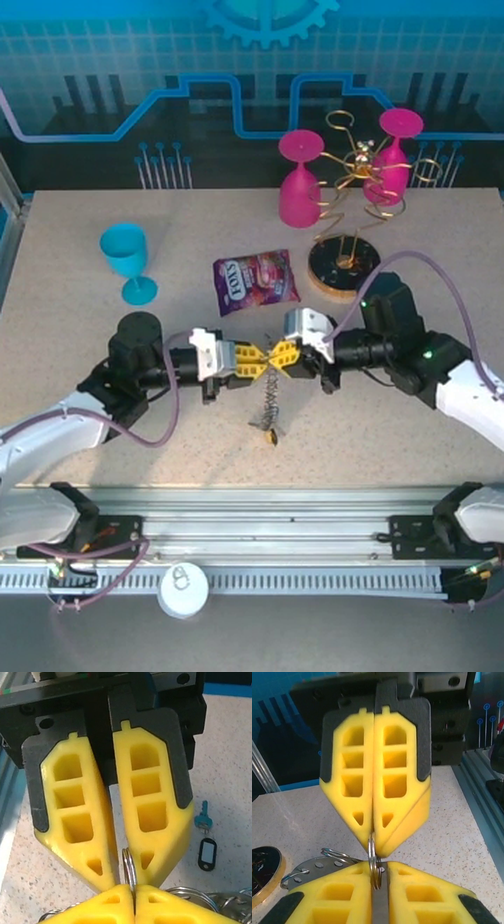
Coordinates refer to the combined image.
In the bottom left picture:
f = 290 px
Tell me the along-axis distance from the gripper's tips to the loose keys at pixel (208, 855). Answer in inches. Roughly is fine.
9 in
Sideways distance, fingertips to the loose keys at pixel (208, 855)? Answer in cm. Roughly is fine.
10 cm to the right
